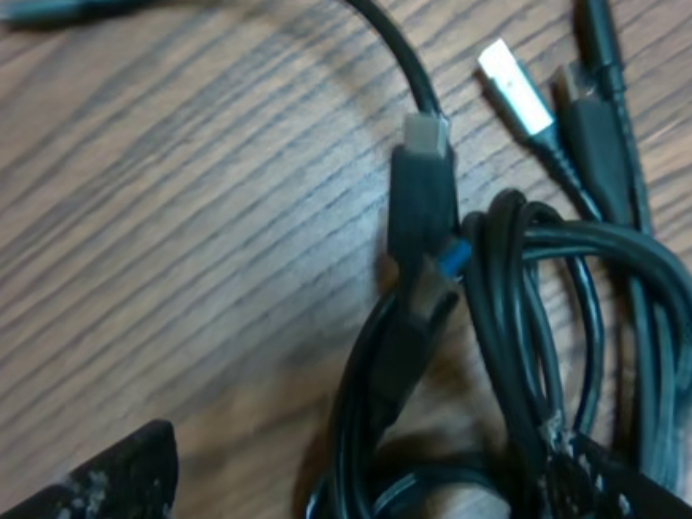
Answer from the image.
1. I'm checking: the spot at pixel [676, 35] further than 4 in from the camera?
yes
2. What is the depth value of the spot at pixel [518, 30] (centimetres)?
15.4 cm
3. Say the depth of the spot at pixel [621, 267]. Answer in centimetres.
14.1 cm
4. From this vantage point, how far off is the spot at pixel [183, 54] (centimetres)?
16.0 cm
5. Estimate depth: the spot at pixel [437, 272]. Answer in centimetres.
11.7 cm
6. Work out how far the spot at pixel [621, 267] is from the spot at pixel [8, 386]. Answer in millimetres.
177 mm
